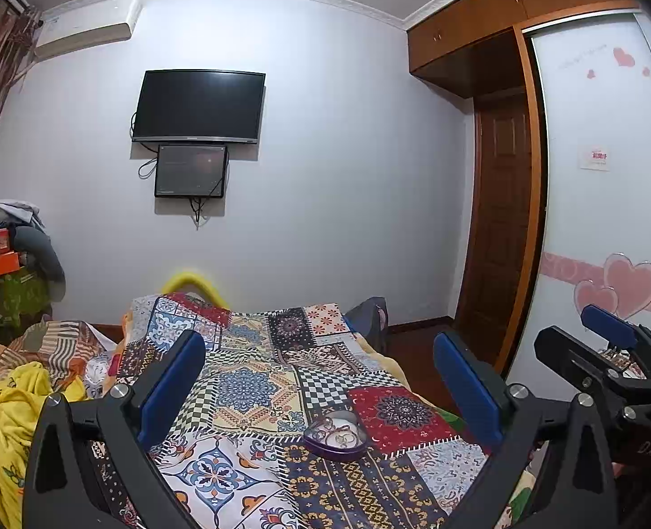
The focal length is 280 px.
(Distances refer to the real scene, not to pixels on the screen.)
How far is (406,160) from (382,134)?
0.839ft

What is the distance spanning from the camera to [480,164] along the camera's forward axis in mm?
1884

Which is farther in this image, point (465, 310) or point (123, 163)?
point (465, 310)

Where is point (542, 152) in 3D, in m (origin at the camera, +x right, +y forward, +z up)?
(0.965, 0.865, 0.481)

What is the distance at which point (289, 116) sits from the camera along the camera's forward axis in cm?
145.6

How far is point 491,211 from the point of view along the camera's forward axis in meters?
1.831

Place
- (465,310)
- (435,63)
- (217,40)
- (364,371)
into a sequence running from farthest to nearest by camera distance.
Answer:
(465,310) → (435,63) → (217,40) → (364,371)

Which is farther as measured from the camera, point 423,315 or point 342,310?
point 423,315

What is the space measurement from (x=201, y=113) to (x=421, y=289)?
1974 mm

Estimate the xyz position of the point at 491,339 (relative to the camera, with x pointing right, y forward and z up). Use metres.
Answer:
(1.284, 1.811, -0.590)

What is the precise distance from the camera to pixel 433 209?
1978mm

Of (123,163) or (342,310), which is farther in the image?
(342,310)

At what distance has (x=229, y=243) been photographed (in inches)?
59.20

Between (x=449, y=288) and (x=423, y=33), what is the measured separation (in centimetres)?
210.8

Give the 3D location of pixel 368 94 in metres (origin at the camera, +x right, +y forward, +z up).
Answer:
(0.296, 1.591, 1.136)

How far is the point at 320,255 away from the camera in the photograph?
1.721 meters

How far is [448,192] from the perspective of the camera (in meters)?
2.002

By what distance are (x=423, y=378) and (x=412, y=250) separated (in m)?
0.926

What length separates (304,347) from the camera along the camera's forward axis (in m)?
0.852

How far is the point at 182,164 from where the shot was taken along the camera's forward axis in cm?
124.3

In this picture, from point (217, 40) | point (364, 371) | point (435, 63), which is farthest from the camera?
point (435, 63)

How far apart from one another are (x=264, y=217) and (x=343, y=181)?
538mm

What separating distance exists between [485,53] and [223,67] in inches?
62.92
